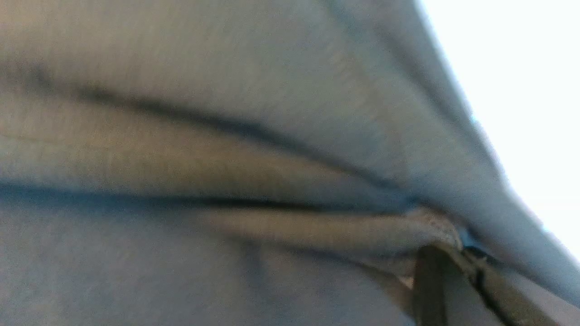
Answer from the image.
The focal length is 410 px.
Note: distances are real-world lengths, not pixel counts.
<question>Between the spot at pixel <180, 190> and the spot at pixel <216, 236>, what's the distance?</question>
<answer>1.8 centimetres</answer>
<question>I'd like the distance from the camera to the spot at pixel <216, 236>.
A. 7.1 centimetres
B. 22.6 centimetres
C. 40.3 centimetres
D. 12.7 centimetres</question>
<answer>D</answer>
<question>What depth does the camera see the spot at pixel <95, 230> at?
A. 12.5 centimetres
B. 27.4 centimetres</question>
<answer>A</answer>
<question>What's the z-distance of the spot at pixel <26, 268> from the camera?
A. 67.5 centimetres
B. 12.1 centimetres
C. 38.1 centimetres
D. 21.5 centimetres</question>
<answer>B</answer>
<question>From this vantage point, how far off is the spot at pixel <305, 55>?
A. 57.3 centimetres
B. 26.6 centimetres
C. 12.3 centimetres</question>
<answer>C</answer>
